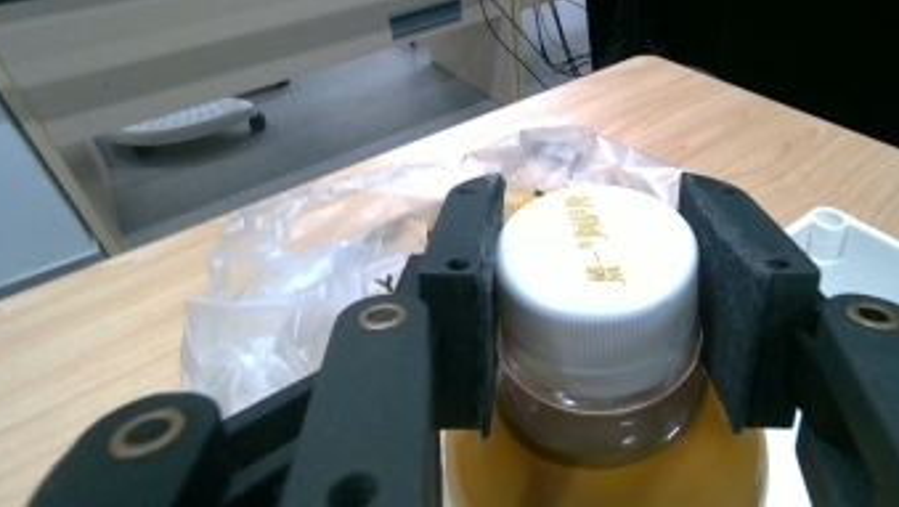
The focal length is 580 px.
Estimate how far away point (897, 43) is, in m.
1.216
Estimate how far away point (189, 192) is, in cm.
163.4
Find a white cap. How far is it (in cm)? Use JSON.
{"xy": [598, 248], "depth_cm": 8.7}
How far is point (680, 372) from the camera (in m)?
0.084
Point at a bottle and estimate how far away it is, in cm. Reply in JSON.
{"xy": [611, 428], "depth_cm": 8.2}
